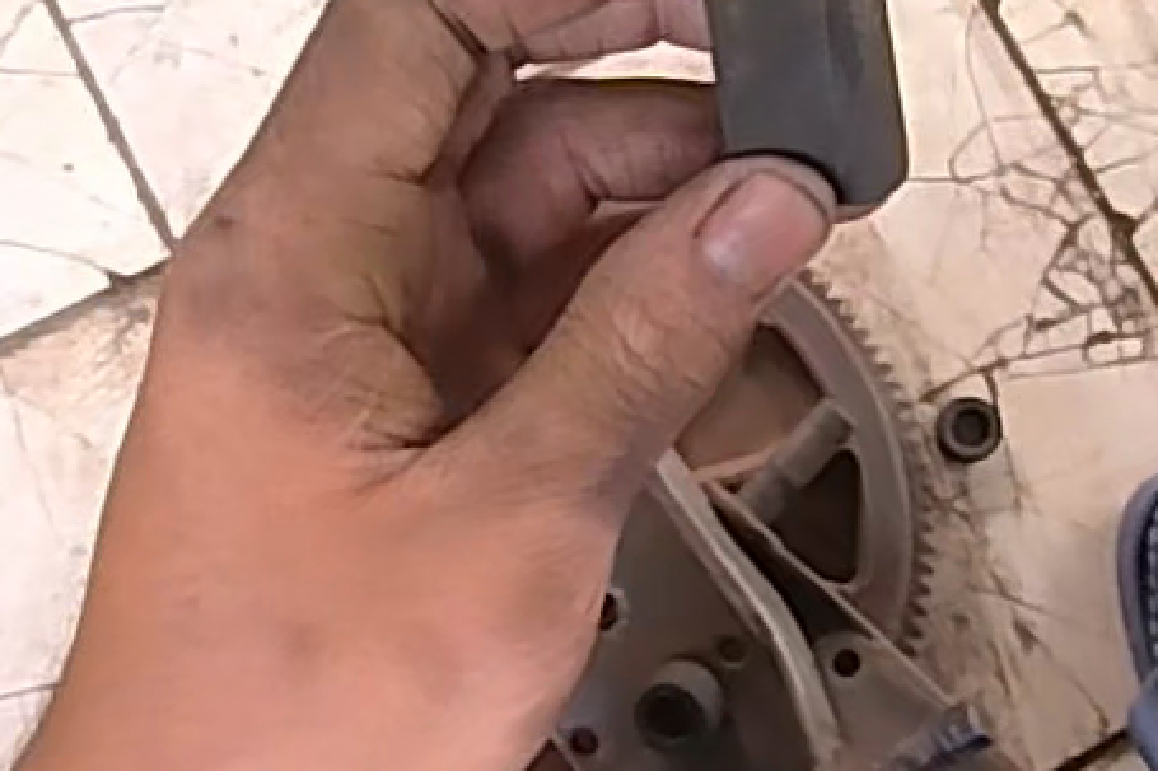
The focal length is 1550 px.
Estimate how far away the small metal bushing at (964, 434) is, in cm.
75.2
